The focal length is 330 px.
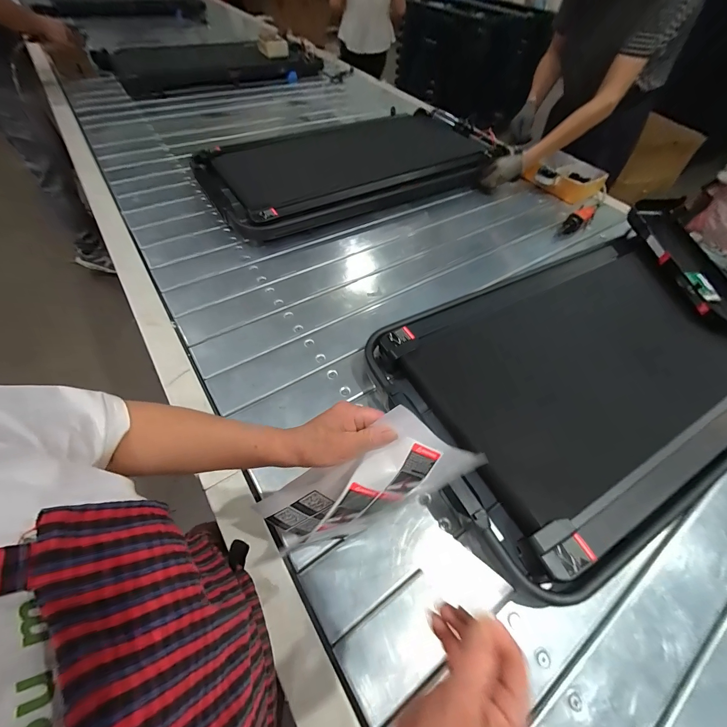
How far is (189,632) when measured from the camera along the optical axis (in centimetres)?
20.1

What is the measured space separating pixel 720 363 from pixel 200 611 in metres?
1.059

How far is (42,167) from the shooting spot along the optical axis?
1586 mm

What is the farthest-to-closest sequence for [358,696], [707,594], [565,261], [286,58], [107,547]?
[286,58]
[565,261]
[707,594]
[358,696]
[107,547]

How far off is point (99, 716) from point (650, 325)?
1.013 metres

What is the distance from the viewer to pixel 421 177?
1200 mm

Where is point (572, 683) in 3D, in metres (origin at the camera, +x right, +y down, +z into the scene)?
(0.279, 0.427, 0.444)

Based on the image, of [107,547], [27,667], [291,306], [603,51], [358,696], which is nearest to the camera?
[27,667]

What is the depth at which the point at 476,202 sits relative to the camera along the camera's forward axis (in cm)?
126.3

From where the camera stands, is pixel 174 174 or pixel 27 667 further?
pixel 174 174

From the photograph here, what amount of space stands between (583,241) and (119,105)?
203.0cm

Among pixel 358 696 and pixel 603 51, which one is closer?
pixel 358 696

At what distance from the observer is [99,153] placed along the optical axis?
1275 mm

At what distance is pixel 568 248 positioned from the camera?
110.5 cm

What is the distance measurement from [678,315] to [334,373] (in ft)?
2.771

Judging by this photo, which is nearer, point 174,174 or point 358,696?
point 358,696

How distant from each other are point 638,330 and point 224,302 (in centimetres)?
96.9

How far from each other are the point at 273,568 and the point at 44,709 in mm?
385

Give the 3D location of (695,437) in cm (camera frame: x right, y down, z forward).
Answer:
(58.7, 13.1, 58.9)

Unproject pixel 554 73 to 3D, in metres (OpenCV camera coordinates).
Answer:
(0.765, -1.160, 1.333)

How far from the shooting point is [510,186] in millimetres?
1370

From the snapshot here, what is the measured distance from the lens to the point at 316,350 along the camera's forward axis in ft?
2.447

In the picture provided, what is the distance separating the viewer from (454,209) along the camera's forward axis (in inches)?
47.95
